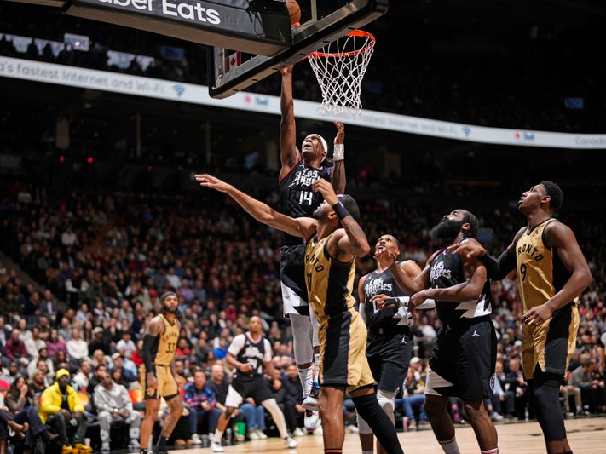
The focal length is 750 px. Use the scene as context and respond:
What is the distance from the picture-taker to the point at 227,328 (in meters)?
16.2

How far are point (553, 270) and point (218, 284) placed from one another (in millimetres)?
15095

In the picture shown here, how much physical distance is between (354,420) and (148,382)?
19.7 feet

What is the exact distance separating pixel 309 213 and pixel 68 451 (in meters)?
6.96

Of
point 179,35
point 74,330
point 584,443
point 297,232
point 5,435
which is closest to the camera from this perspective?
point 179,35

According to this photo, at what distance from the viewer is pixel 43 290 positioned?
60.3 feet

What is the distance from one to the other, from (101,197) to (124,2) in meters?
19.1

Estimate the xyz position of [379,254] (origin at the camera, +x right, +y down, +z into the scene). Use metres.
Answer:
(0.59, 0.21, 5.80)

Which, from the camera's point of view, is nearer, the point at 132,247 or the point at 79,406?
the point at 79,406

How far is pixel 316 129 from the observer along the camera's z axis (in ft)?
94.9

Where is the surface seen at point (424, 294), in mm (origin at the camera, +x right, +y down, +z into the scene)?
(923, 510, 5699)

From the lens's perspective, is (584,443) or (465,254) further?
(584,443)

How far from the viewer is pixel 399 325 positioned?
6.93 meters

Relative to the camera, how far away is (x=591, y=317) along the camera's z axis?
22.2 meters

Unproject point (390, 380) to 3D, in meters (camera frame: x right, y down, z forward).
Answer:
(0.79, 1.37, 6.74)

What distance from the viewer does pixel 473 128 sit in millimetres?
28824

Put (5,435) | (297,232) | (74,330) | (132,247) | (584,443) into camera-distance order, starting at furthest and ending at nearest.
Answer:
(132,247)
(74,330)
(5,435)
(584,443)
(297,232)

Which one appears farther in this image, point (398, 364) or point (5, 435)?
point (5, 435)

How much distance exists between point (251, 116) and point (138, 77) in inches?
216

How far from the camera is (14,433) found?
35.5ft

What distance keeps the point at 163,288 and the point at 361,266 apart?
280 inches

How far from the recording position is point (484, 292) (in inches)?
231

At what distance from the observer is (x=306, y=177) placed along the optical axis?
6504mm
